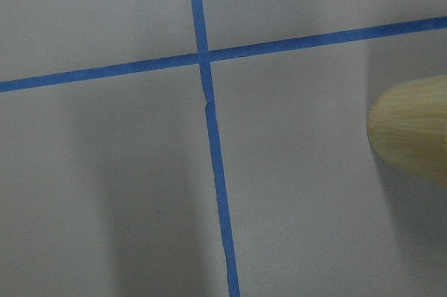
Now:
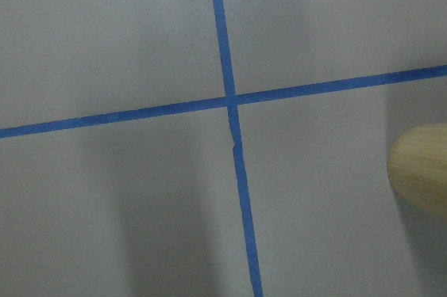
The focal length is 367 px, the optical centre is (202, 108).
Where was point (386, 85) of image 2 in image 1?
[367, 40]
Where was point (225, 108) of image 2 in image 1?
[197, 65]
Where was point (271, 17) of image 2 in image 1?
out of view
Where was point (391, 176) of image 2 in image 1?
[370, 136]
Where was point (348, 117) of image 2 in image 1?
[327, 74]
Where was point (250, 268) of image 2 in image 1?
[222, 232]
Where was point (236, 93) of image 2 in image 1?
[209, 49]
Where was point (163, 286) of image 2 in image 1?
[132, 250]
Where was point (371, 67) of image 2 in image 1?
[352, 21]
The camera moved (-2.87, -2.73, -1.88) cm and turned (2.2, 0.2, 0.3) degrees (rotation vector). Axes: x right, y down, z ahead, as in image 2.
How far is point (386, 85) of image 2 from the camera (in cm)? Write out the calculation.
Match in image 1: (367, 40)
Lens distortion: small
With the camera's turn undone = (367, 40) rotated by (-2.2, -0.2, -0.3) degrees = (364, 54)
Parallax in y = 54 - 85 = -31 px
Pixels from centre = 54 - 108 = -54 px
Depth = (focal length × move down - pixels from centre × move ahead) / parallax = (367 × (-2.73) - (-54) × (-1.88)) / (-31) = (-1001.91 - 101.52) / (-31) = -1103.43 / (-31) = 35.6 cm
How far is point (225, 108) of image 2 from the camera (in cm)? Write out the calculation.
Match in image 1: (197, 65)
Lens distortion: small
With the camera's turn undone = (197, 65) rotated by (-2.2, -0.2, -0.3) degrees = (196, 79)
Parallax in x = 196 - 225 = -29 px
Pixels from centre = 196 - 202 = -6 px
Depth = (focal length × move right - pixels from centre × move ahead) / parallax = (367 × (-2.87) - (-6) × (-1.88)) / (-29) = (-1053.29 - 11.28) / (-29) = -1064.57 / (-29) = 36.7 cm
